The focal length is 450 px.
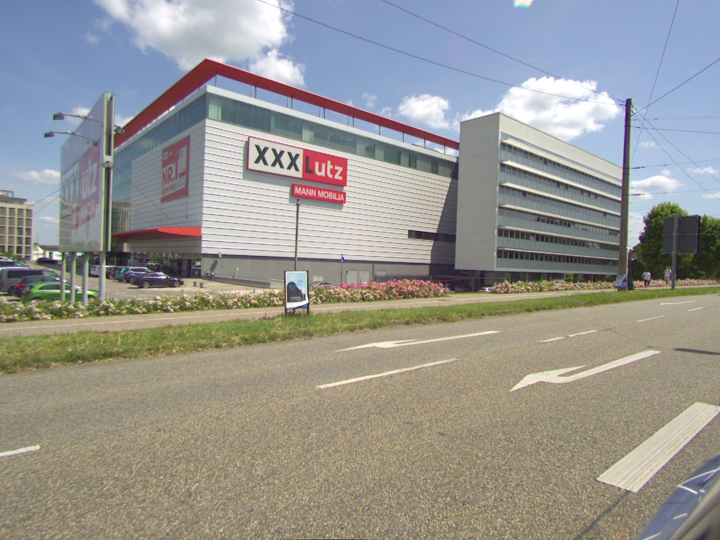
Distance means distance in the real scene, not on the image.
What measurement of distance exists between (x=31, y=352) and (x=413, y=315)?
870 centimetres

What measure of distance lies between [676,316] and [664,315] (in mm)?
342

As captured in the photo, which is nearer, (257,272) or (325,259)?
(257,272)

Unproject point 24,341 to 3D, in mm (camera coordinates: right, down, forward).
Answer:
(-5545, 1137, 7087)

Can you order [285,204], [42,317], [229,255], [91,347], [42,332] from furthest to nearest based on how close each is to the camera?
[285,204], [229,255], [42,317], [42,332], [91,347]

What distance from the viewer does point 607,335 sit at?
34.5ft

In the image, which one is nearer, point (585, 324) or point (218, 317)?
point (218, 317)

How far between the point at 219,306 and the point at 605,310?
546 inches

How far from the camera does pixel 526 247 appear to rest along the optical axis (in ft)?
260

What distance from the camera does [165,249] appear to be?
221 feet

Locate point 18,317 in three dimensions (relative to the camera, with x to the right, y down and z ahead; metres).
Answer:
(-8.35, 1.11, 10.45)

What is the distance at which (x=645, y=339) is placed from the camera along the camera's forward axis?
10006 mm

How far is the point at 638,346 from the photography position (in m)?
9.08

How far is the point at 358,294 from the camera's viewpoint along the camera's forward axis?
710 inches

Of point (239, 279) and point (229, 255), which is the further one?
point (229, 255)

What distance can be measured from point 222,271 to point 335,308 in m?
48.5

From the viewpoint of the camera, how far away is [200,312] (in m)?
12.4

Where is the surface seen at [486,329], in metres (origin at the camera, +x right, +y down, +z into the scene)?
(3.16, 1.43, 11.45)

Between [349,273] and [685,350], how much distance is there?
66634 millimetres

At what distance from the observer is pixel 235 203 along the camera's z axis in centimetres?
6012

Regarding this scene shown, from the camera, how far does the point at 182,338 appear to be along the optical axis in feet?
26.8

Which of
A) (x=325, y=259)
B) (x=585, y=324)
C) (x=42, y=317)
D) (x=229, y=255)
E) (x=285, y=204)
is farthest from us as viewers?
(x=325, y=259)

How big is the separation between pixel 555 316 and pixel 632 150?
1902cm
